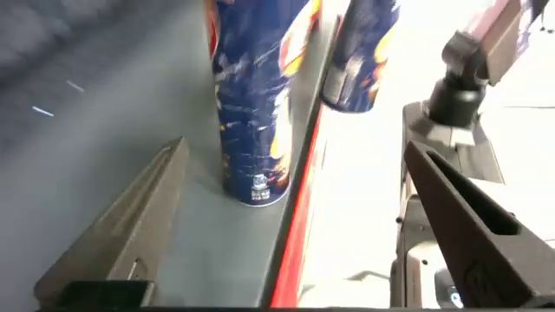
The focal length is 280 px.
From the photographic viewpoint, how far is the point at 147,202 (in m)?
0.087

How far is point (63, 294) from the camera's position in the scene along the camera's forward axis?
2.42 inches

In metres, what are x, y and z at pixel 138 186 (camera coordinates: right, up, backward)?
(-0.046, -0.009, -0.094)

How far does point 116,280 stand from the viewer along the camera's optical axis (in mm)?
65

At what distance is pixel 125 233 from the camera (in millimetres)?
76

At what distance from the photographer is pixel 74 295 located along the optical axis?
0.061 metres

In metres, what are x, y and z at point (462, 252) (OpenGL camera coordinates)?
(0.056, -0.028, -0.084)

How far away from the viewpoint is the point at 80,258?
0.069 metres

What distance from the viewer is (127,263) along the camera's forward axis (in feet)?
0.237

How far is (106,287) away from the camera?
63 mm

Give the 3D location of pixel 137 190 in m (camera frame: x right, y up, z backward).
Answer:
(-0.045, -0.010, -0.092)

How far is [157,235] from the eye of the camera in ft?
0.301
